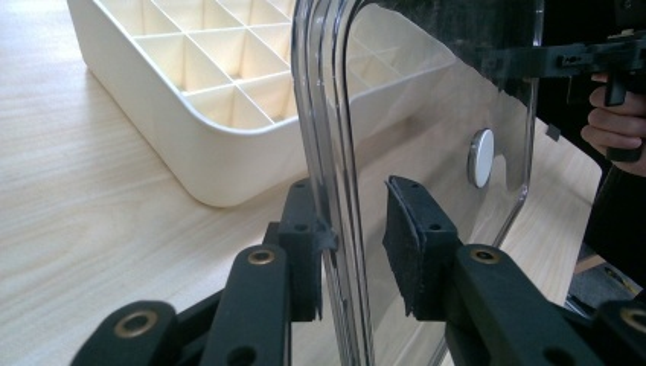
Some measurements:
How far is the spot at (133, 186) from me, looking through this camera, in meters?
0.207 meters, roughly.
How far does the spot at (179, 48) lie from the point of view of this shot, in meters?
Maybe 0.246 meters.
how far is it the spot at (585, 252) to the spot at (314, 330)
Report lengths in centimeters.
My estimate is 167.5 centimeters.
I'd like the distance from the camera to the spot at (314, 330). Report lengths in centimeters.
19.3 centimeters from the camera.
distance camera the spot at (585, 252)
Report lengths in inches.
Around 55.5 inches.
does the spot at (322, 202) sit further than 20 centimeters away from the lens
no
